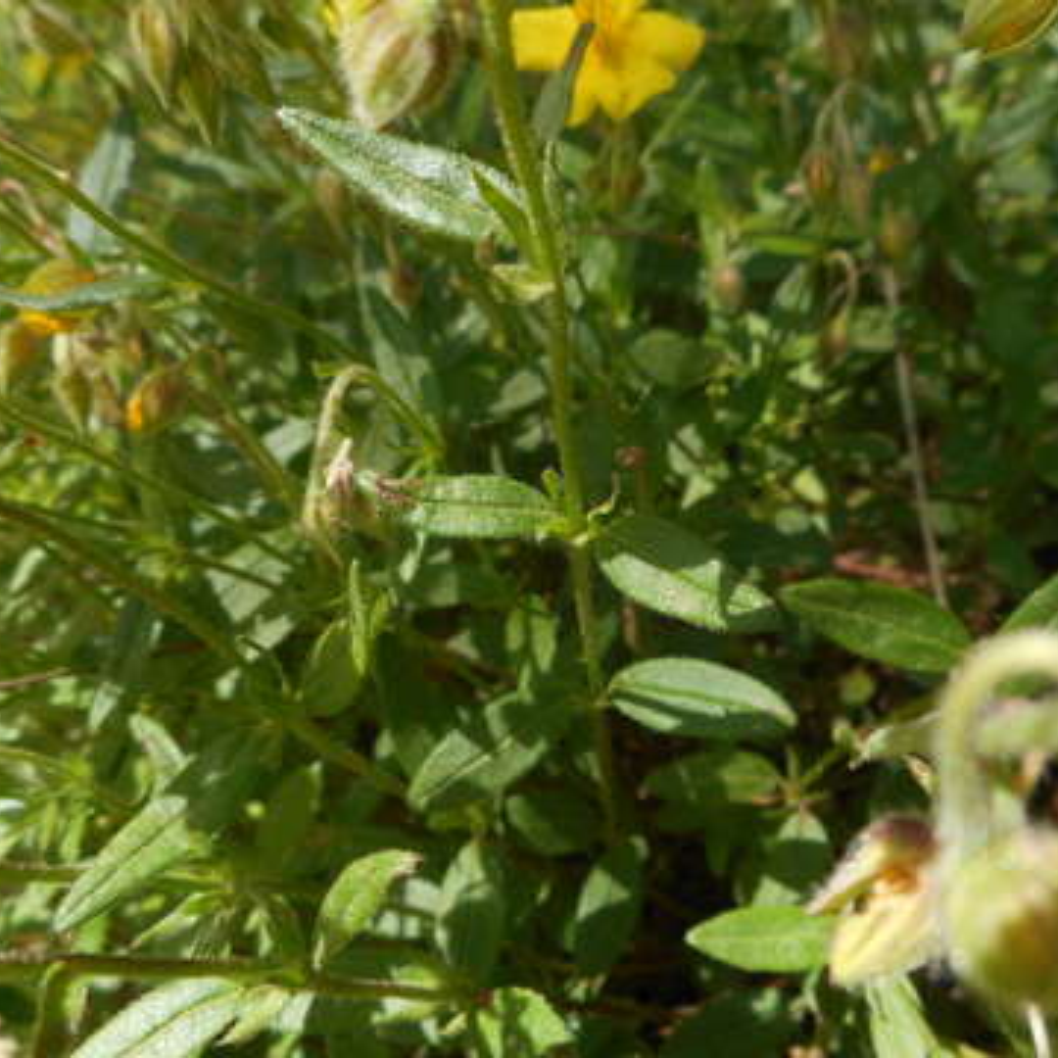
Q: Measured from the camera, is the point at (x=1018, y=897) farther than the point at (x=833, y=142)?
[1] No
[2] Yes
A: 1
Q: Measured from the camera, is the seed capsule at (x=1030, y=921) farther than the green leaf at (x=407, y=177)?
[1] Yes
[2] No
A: 2
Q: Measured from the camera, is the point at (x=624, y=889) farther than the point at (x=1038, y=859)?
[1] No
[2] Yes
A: 2
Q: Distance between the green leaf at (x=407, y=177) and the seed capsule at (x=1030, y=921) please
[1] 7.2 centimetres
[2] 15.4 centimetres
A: 1
